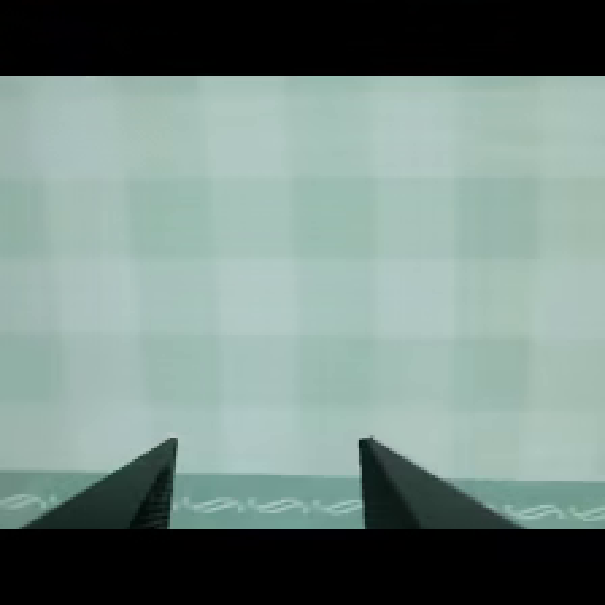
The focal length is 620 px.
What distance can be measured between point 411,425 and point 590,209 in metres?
0.14

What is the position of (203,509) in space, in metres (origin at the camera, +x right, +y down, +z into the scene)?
(-0.033, 0.096, 0.344)

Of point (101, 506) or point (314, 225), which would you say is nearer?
point (101, 506)

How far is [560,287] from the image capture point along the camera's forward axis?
319 mm

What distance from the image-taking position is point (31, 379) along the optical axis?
1.075 feet

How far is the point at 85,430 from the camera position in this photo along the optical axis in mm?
334

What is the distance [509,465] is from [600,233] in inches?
5.16

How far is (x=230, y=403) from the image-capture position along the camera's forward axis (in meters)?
0.33

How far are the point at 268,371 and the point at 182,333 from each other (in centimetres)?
5.0

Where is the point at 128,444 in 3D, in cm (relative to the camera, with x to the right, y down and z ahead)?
(-7.3, 5.8, 33.5)

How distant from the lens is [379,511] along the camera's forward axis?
174 mm

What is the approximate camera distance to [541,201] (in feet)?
1.02

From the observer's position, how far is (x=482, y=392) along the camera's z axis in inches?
13.10

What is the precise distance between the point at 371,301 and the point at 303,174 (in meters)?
0.07

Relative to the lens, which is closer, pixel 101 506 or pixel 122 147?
pixel 101 506

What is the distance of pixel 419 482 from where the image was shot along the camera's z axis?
0.16 meters

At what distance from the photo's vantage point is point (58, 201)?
0.31m

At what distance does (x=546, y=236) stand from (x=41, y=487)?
29.8 centimetres

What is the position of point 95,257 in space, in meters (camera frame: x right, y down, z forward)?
(-0.085, -0.040, 0.316)

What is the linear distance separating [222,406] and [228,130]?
5.56 inches

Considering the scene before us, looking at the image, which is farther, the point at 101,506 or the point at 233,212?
the point at 233,212
